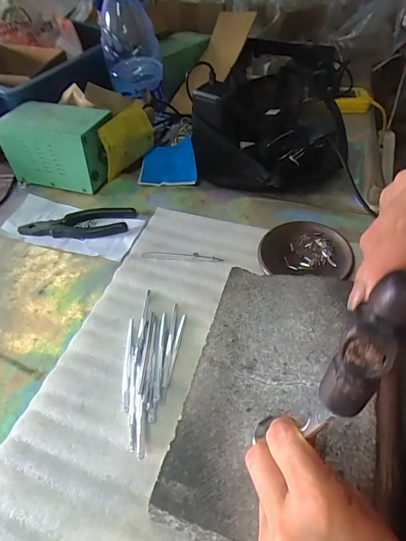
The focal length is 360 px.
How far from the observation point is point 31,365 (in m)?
0.398

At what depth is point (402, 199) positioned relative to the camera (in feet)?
0.549

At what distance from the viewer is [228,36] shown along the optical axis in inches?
29.79

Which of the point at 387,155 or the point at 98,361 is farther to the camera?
the point at 387,155

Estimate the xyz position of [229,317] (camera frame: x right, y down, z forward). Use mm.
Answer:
(26, 46, 352)

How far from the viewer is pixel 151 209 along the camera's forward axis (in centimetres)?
54.5

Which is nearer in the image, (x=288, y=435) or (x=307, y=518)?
(x=307, y=518)

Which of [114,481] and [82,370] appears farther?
[82,370]

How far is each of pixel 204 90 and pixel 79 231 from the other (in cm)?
28.3

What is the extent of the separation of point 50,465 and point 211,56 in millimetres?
831

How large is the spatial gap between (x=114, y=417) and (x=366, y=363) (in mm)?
290

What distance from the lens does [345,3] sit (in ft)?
2.885

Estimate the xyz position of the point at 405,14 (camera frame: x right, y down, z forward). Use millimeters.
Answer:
(413, -524, 719)

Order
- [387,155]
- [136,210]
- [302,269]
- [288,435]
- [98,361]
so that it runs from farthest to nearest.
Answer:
[387,155] → [136,210] → [302,269] → [98,361] → [288,435]

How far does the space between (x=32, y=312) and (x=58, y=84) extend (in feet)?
2.043

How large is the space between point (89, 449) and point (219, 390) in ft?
0.451

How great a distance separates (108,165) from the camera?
22.76 inches

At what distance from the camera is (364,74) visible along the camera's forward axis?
0.842 meters

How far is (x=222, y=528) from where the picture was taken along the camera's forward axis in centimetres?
24.7

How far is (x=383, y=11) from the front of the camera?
740 mm

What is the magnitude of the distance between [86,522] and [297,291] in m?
0.275

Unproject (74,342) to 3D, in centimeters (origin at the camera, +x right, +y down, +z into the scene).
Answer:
(-14.4, 8.1, 40.6)

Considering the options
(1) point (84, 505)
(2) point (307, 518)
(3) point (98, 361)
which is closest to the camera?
(2) point (307, 518)
